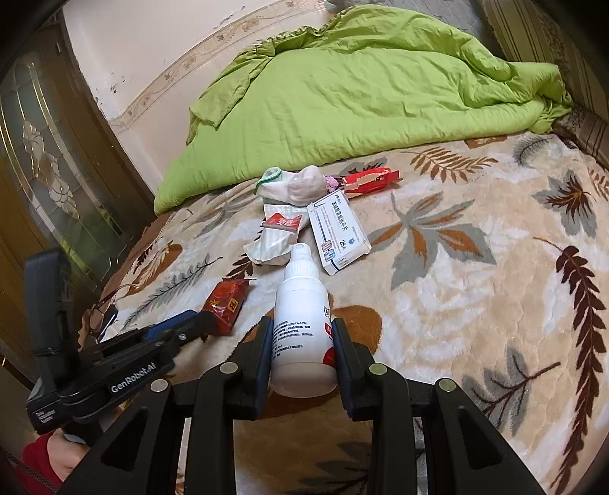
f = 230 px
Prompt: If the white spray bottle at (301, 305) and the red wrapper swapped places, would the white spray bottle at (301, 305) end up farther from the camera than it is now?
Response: Yes

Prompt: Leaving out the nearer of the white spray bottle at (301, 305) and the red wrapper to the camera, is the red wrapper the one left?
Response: Yes

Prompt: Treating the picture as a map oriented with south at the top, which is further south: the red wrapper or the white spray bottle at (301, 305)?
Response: The red wrapper

